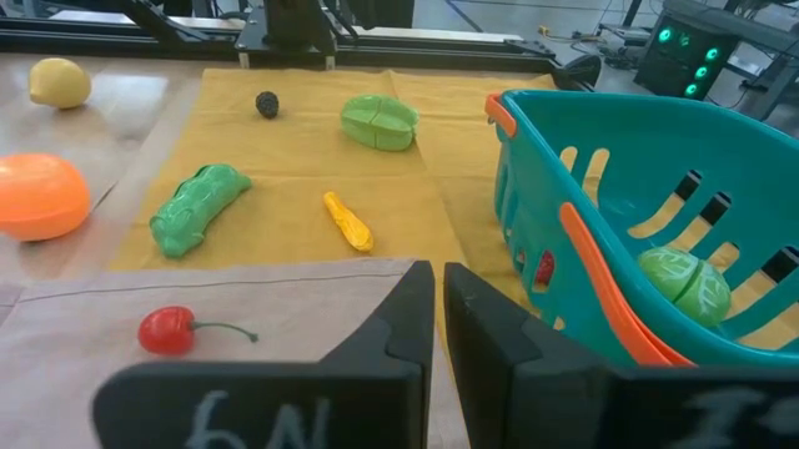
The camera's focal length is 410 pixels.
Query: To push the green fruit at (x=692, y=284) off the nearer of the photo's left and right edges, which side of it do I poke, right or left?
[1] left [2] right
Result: [1] left
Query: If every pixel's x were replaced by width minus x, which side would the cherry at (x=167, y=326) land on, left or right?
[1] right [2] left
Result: [1] right
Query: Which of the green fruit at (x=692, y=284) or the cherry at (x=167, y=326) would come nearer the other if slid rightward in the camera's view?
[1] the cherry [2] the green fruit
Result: [1] the cherry
